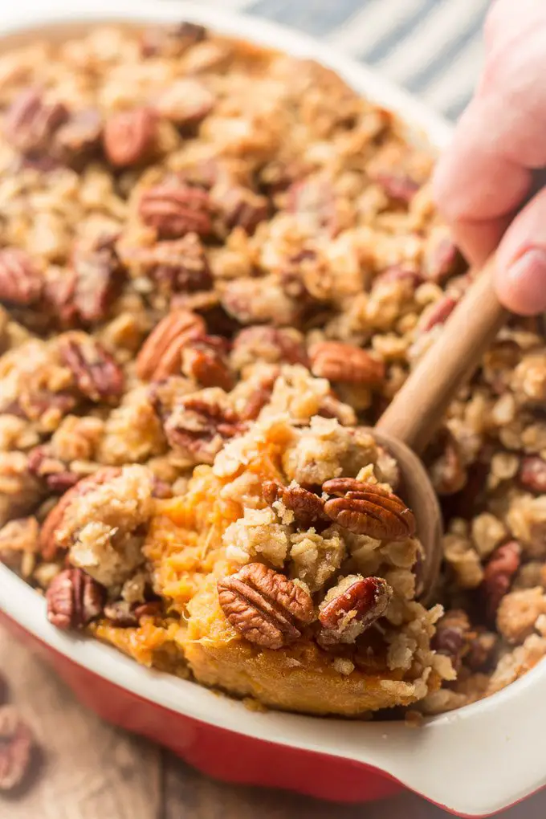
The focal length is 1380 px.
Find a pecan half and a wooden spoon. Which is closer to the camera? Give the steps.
Pecan half: at (265, 606), depth ~ 41.5 cm
Wooden spoon: at (431, 407), depth ~ 48.1 cm
Depths: 41.5 < 48.1
Closer: pecan half
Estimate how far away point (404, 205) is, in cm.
55.6
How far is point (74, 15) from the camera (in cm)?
59.7
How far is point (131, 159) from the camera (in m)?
0.552
